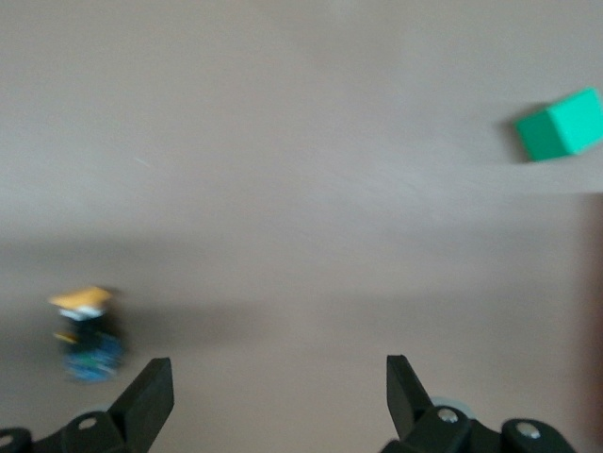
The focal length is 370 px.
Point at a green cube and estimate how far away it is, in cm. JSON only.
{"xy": [560, 131], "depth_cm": 33.7}
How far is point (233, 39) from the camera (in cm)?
34.8
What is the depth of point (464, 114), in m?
0.376
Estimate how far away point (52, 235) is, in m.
0.337
